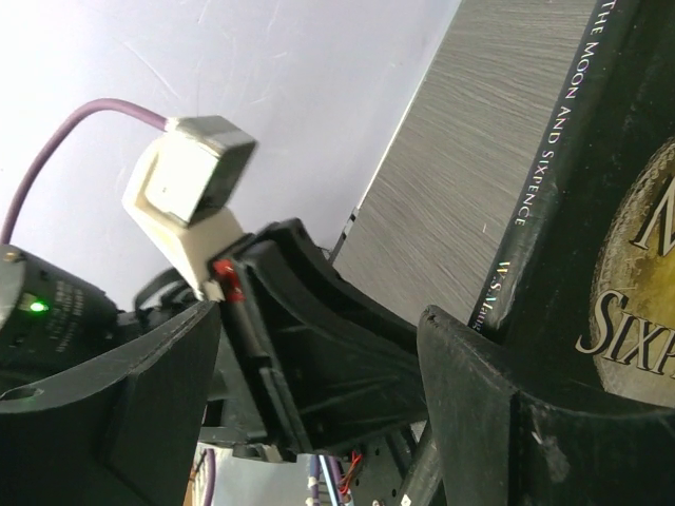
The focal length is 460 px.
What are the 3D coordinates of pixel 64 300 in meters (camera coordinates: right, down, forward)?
(-0.120, 0.021, 0.196)

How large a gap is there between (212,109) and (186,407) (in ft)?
1.62

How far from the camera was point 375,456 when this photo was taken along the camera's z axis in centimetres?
39.5

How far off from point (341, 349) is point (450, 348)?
9.2cm

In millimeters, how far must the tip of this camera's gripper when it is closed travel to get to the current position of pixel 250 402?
77

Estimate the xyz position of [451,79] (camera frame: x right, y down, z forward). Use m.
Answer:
(0.118, -0.178, 0.473)

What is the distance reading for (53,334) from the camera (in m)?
0.19

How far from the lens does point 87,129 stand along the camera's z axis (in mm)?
521

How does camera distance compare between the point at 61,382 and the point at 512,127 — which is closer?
the point at 61,382

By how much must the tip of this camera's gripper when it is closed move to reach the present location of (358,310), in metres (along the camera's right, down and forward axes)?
(0.017, 0.009, 0.078)

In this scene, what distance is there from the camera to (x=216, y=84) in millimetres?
535

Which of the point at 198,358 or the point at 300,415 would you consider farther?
the point at 300,415

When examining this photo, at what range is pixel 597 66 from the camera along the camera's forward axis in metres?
0.13

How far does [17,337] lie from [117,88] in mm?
416

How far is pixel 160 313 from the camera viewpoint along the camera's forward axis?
22.8 cm

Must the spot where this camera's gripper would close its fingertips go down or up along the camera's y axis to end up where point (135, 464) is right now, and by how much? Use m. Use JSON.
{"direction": "down", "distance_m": 0.020}

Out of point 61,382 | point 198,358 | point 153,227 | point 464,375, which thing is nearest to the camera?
point 61,382

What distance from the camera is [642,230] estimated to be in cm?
14.6

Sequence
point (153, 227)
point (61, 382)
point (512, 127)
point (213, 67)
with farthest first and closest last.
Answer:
1. point (213, 67)
2. point (512, 127)
3. point (153, 227)
4. point (61, 382)

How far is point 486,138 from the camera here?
1.300 feet

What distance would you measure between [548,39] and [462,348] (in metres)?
0.35

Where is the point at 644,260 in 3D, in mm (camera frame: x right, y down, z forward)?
(100, 3, 149)

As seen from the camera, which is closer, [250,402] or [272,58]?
[250,402]

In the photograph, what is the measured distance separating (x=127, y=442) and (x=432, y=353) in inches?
3.28

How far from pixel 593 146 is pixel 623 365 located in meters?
0.07

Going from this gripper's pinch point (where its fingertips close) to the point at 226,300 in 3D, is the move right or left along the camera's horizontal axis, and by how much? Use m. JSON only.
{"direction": "left", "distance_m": 0.041}

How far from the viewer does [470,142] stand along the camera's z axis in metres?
0.41
